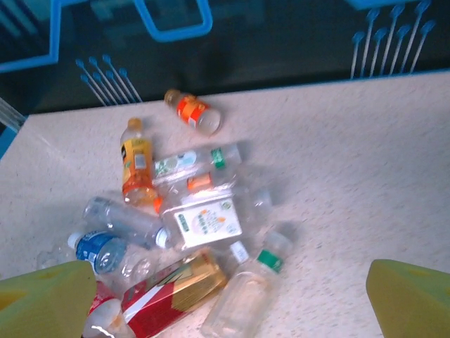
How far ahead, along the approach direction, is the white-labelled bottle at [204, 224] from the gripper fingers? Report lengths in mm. 262 millimeters.
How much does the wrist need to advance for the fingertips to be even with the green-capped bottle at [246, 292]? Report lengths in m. 0.188 meters.
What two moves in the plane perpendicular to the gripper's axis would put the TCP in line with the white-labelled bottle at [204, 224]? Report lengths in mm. Left by 35 millimeters, then down by 176 millimeters.
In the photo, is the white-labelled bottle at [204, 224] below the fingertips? No.
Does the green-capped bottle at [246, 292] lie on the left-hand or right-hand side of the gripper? Right.
